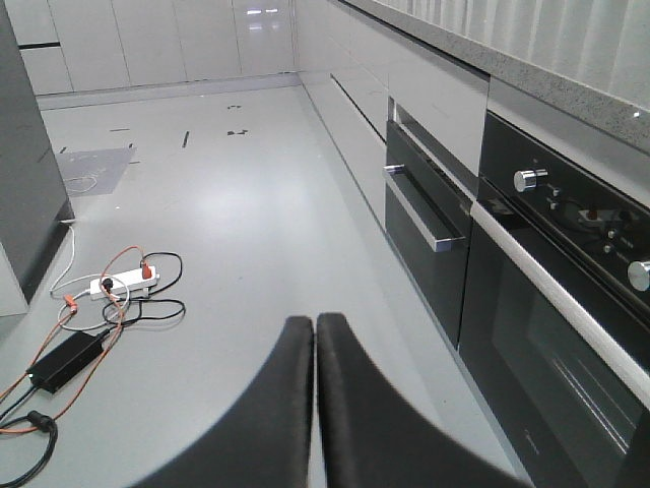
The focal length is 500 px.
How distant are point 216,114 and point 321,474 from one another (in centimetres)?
271.8

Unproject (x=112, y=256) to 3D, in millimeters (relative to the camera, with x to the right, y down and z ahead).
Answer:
(-752, 125, 1894)

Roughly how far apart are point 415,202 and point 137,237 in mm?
1201

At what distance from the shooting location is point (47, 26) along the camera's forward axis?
341.1 centimetres

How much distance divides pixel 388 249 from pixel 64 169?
1.846 meters

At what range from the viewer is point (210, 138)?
9.784ft

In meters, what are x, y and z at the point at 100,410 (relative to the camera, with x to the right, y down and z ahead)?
(-0.531, 0.467, 1.265)

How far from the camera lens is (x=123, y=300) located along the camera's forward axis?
1.632 m

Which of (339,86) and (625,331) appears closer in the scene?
(625,331)

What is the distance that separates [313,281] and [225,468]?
1642 millimetres

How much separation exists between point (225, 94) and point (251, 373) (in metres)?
2.856

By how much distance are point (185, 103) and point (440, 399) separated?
2993 millimetres

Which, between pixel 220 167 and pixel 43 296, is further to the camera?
pixel 220 167

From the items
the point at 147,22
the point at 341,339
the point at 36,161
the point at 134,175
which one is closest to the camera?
the point at 341,339

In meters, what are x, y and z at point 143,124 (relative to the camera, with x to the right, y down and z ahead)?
(-1.094, -0.642, 3.266)

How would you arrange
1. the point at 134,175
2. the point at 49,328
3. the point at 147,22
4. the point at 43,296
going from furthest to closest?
the point at 147,22 > the point at 134,175 > the point at 43,296 > the point at 49,328

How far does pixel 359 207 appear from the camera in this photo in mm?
2141

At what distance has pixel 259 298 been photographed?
64.09 inches

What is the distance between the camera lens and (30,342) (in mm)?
1503

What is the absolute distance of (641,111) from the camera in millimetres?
506

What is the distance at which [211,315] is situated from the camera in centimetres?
156.0

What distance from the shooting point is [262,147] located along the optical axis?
2.805m

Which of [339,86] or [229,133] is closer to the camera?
[339,86]
